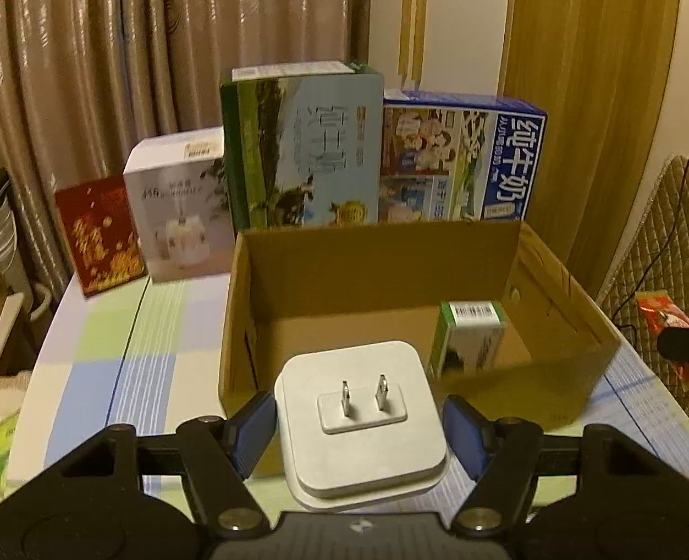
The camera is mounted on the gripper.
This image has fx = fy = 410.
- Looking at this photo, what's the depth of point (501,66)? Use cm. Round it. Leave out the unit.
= 60
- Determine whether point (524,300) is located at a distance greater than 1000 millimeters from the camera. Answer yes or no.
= no
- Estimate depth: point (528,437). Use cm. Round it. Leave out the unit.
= 9
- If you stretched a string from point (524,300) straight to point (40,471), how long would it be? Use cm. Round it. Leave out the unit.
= 59
